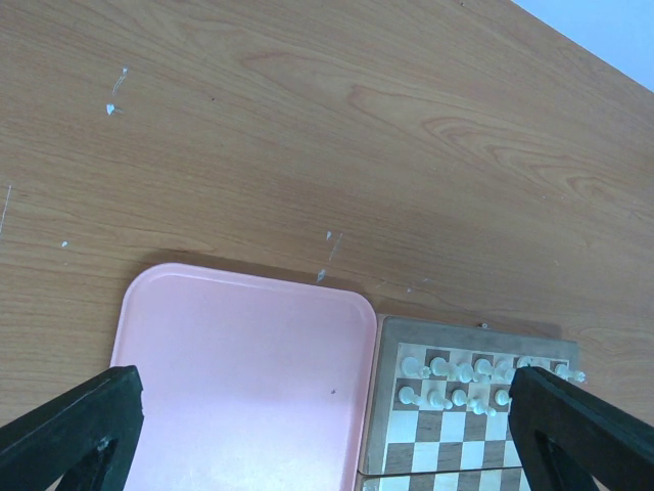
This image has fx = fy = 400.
Q1. Find the distance between the surface at (133,277) and the camera.
A1. ~30.4 centimetres.

Q2. More than 30 centimetres between the camera and the surface at (467,413)? (yes/no)
A2. Yes.

Q3. Estimate depth: the surface at (487,240).
A3. ~45.9 centimetres.

Q4. Check whether the distance from the camera to the surface at (297,134) exceeds 50 centimetres. (yes/no)
A4. No.

